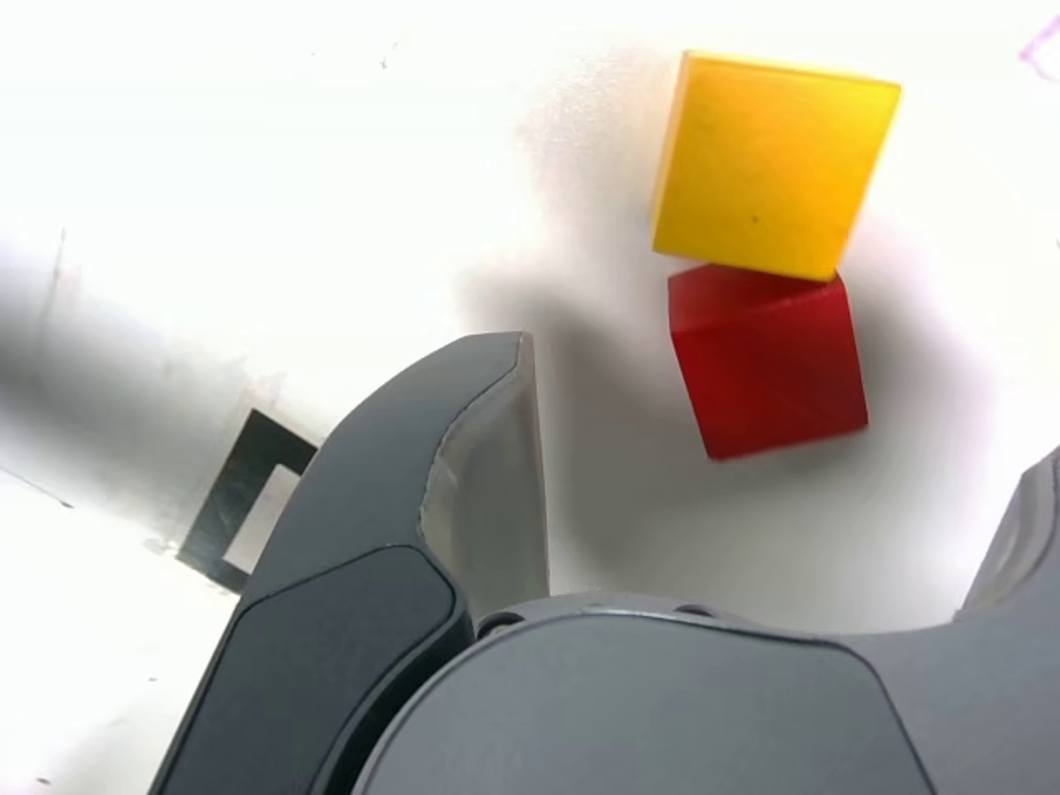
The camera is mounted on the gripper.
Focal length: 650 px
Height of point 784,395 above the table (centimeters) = 3.7
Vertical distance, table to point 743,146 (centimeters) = 4.0
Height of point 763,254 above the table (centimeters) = 3.9
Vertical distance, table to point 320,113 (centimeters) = 0.0
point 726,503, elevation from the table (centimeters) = 0.0
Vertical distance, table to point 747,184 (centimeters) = 4.0
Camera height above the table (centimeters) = 18.3
